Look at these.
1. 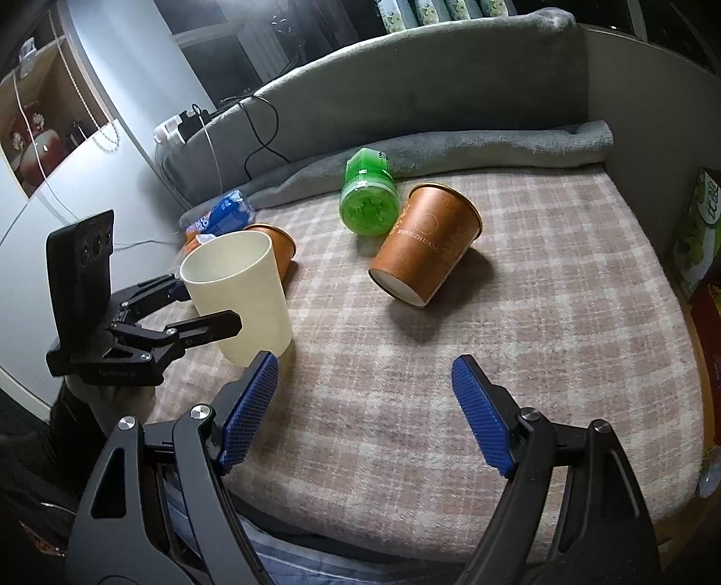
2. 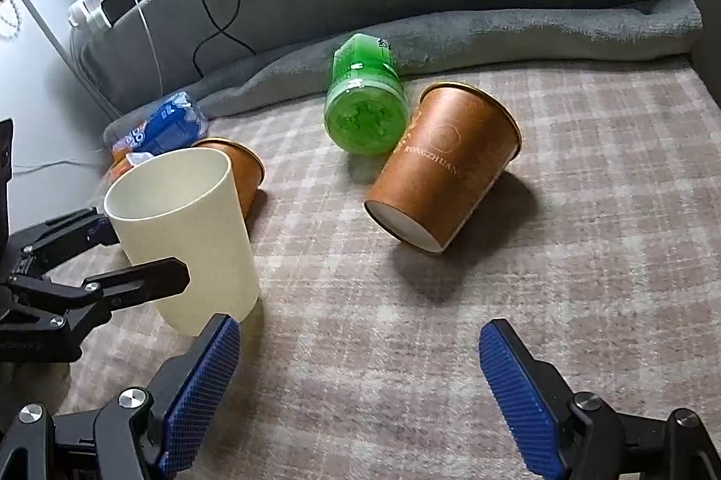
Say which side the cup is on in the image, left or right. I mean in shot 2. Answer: left
